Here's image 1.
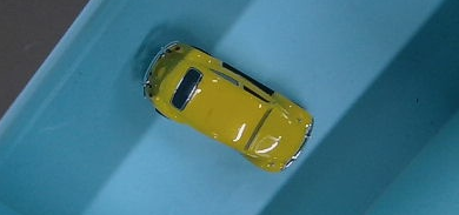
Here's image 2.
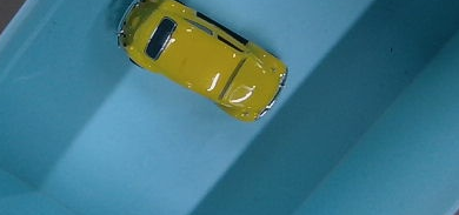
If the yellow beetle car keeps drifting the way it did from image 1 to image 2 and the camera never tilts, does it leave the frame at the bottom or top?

Top.

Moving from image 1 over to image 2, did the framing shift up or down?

Down.

